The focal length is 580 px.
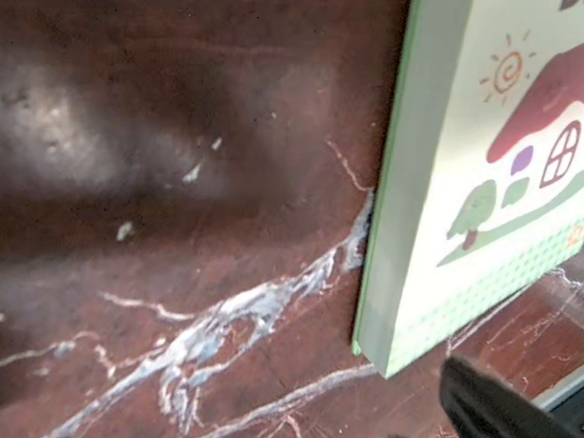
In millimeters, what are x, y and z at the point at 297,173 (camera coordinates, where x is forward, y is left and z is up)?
(122, 0, 9)

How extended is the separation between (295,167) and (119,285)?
1.63 inches

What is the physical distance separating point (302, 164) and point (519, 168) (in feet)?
0.201

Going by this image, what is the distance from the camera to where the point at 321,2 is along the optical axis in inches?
3.96

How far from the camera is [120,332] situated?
113 mm

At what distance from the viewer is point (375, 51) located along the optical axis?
0.117m

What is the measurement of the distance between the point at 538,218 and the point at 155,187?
11.9 centimetres

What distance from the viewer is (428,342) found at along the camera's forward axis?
0.168 m

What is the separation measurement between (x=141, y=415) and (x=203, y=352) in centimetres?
1.8

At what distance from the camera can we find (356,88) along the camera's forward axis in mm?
119

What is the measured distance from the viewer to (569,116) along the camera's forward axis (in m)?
0.152

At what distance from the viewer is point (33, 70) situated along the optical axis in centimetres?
7.4

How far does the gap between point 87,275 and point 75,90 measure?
3.3 centimetres

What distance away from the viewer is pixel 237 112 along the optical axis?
10.2 centimetres

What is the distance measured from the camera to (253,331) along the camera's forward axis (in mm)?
141

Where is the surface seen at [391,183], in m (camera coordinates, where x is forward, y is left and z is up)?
(0.136, -0.022, 0.009)

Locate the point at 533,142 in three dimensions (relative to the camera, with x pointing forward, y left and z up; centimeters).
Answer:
(14.8, -5.8, 1.9)
